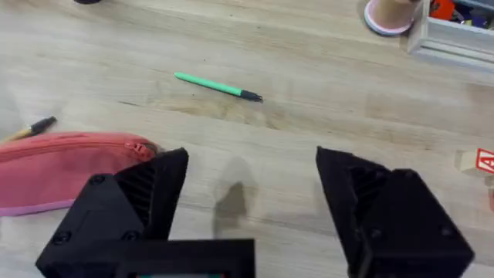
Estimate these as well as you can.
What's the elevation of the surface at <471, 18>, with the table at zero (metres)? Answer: 0.028m
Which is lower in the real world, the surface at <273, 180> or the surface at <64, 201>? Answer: the surface at <273, 180>
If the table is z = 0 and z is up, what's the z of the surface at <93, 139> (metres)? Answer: 0.083m
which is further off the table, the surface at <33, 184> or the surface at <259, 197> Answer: the surface at <33, 184>
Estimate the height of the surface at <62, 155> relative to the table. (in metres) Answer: 0.079m
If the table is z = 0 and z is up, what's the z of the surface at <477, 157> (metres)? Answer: 0.031m
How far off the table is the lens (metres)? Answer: 0.403m
